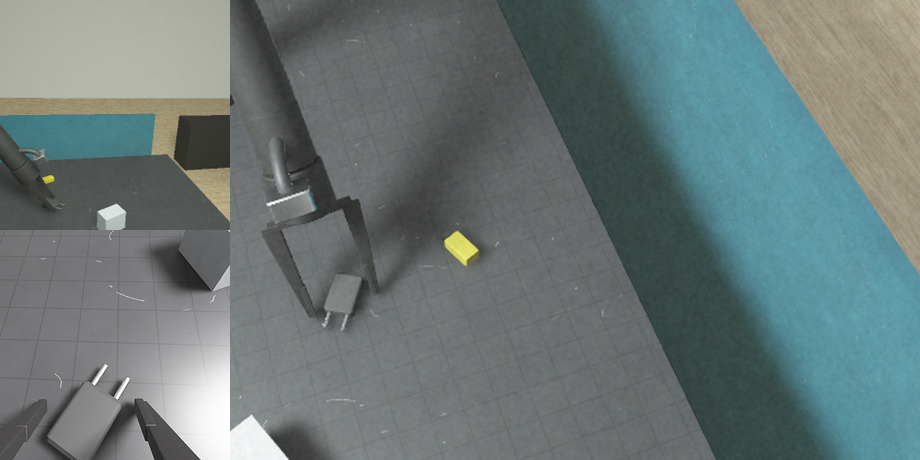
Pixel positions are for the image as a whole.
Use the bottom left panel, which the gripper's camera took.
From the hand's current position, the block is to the right.
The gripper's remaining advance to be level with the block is 3.9 cm.
